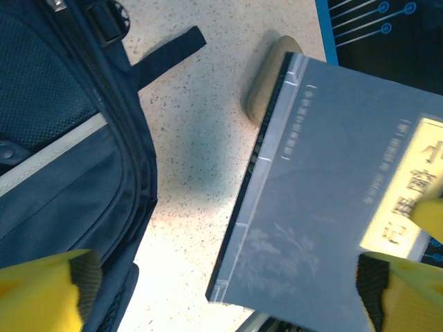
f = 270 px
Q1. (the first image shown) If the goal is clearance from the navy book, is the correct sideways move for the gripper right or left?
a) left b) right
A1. a

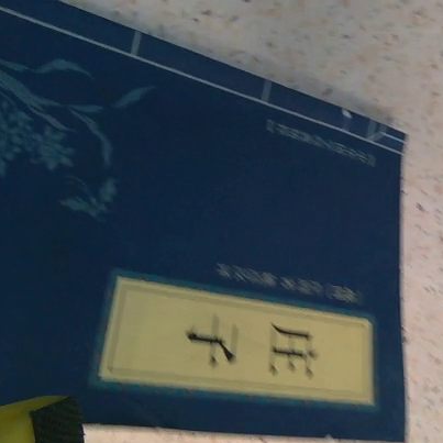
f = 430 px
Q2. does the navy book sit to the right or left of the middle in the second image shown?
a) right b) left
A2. b

